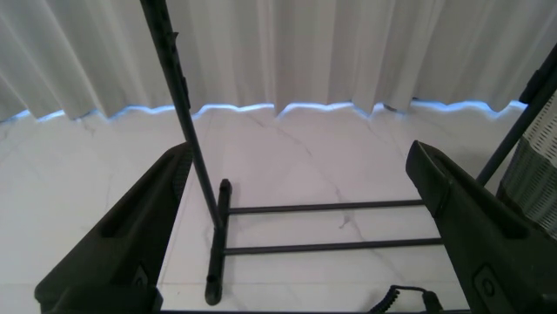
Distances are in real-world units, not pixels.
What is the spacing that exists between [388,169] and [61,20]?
1.341 meters

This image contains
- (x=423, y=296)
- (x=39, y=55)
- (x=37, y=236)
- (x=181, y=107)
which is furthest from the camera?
(x=39, y=55)

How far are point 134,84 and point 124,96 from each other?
0.313 feet

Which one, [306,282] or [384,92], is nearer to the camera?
[306,282]

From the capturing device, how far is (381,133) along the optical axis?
1.201 m

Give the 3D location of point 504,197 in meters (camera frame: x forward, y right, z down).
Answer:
(0.768, 0.618, 0.108)

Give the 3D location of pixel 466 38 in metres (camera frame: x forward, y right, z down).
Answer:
(1.107, 0.741, -0.475)

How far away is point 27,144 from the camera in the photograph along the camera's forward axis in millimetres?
1175

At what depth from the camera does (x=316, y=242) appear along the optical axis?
32.86 inches

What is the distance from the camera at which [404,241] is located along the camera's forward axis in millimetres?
826

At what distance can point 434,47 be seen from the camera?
1.133 m

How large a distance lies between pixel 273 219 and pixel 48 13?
43.79 inches

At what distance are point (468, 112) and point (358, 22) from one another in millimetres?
694

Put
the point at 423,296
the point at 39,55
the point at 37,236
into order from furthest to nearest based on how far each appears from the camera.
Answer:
the point at 39,55
the point at 37,236
the point at 423,296

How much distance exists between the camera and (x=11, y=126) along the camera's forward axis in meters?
1.263

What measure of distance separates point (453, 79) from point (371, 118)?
1.261 feet

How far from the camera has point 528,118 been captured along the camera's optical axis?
596 millimetres

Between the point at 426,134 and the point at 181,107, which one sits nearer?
the point at 181,107

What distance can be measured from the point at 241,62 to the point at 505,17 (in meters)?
1.036

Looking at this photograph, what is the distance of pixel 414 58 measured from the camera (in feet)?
3.708

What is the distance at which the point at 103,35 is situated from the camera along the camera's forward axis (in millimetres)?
1119

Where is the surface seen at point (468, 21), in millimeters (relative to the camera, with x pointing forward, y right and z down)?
(1064, 722, -524)

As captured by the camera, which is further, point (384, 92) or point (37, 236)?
point (384, 92)
